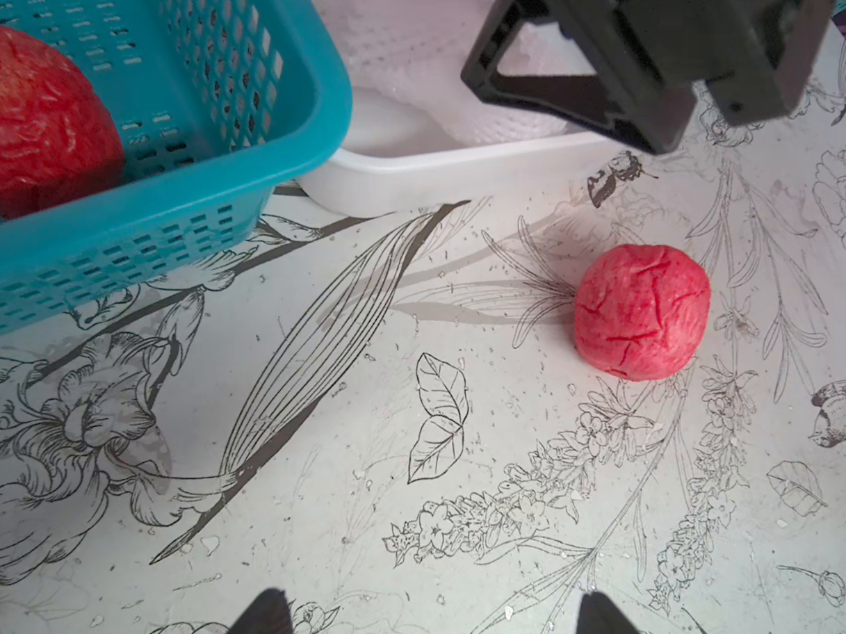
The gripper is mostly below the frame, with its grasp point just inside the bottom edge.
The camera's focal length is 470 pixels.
Input: After going 290 mm forward, am I still short of the bare apple?
Output: no
Input: How far do I need to slide sideways to line up with the bare apple, in millimeters?
Output: right 103
